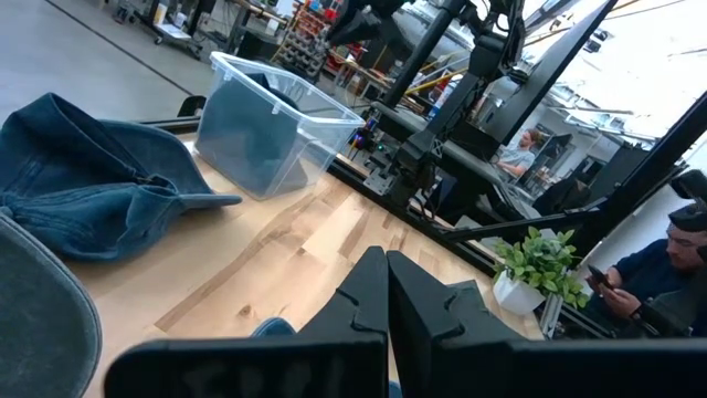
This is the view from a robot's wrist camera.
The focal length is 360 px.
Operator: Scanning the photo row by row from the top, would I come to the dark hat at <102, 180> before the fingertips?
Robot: Yes.
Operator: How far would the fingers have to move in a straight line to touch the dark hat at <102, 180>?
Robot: 38.7 cm.
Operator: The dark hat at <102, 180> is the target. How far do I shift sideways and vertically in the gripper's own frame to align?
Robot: Left: 28.0 cm / down: 5.1 cm.
